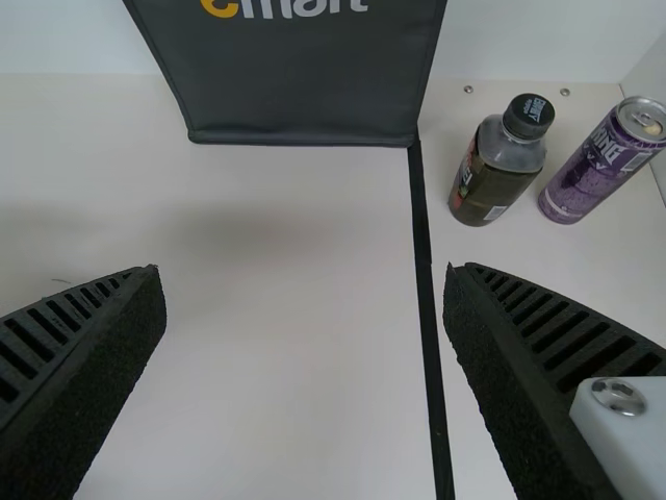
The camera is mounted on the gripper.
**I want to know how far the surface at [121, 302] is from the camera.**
92 millimetres

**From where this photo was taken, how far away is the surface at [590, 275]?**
474 millimetres

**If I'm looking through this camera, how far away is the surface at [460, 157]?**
543 millimetres

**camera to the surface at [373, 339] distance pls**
436 millimetres

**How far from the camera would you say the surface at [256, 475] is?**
379 millimetres

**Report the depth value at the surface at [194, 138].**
537 millimetres

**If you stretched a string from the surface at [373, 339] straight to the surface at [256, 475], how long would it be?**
172 millimetres

